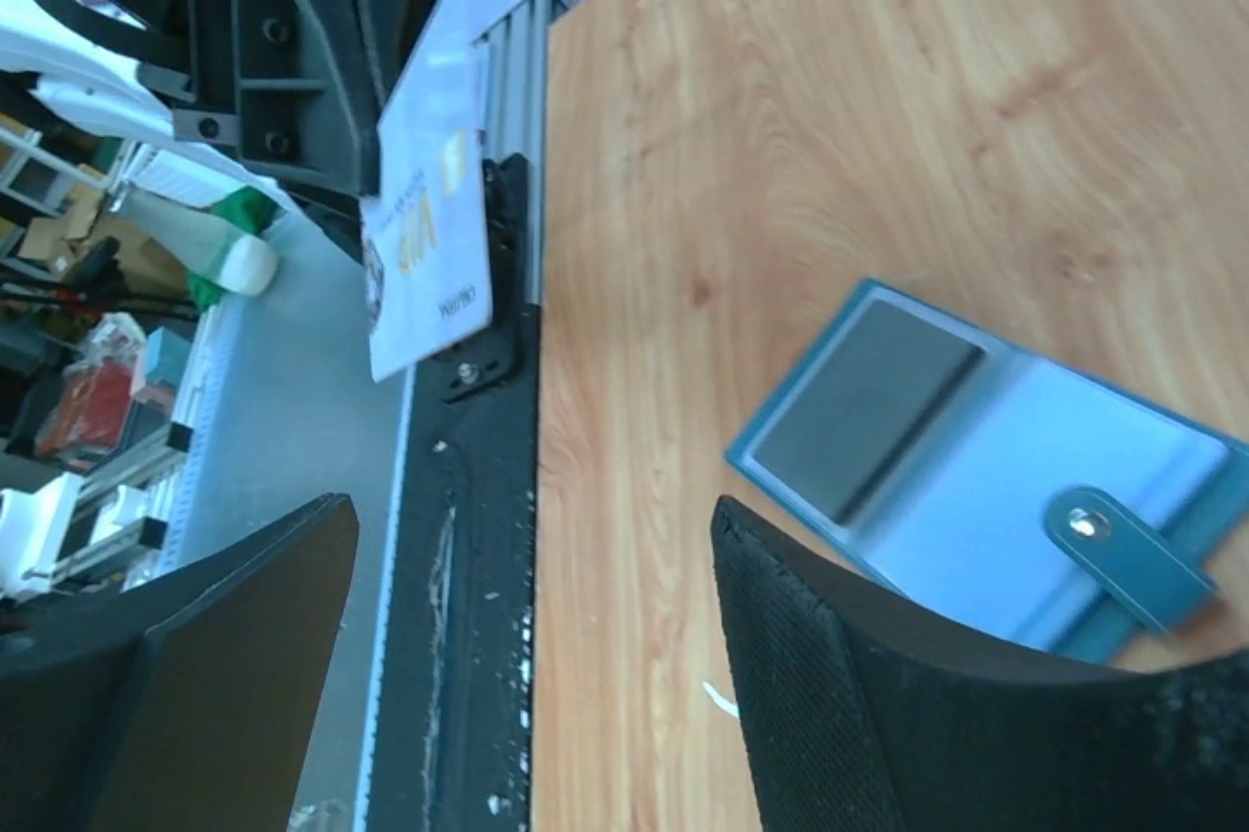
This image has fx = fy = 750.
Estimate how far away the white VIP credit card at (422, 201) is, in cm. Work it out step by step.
Real span ≈ 6.0 cm
Opposite edges: (414, 54), (431, 353)
Span in pixels = √((431 - 414)² + (353 - 54)²) = 299 px
Depth = focal length × real span / span in pixels = 750 × 6.0 / 299 = 15.1 cm
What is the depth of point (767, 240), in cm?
38.5
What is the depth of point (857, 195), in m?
0.358
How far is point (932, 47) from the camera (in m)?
0.361
